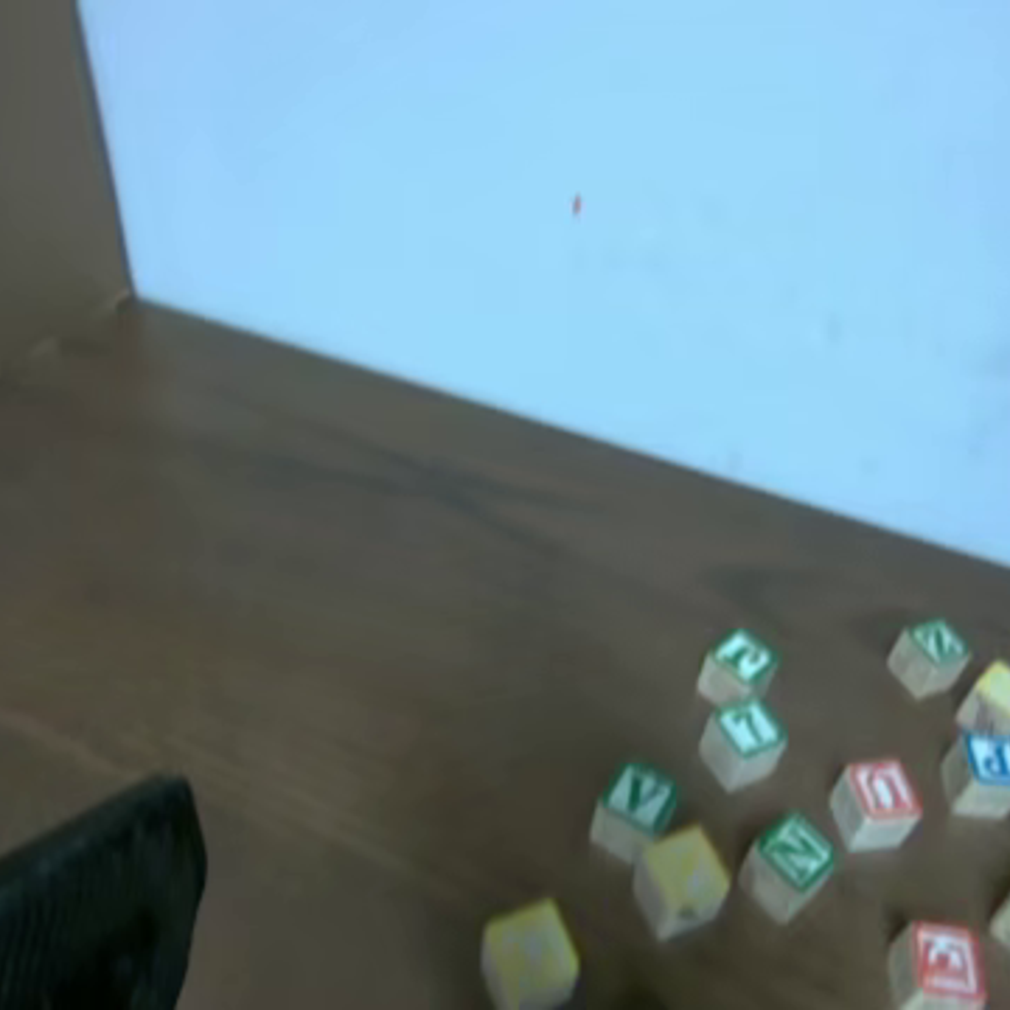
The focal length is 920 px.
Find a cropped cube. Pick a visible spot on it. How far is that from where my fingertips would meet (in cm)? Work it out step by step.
Where the fingertips would meet: at (606, 829), depth ≈ 9.5 cm
Cropped cube: at (638, 809), depth ≈ 41.3 cm
Forward = object depth - fingertip depth = 41.3 - 9.5 = 31.8 cm
Right of the fingertips ≈ 1.1 cm
Down from the fingertips ≈ 10.3 cm
Distance = √(forward² + right² + down²) = √(31.8² + 1.1² + 10.3²) = 33.4 cm
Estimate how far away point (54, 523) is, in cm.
52.6
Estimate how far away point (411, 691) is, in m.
0.479
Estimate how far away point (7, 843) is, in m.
0.386
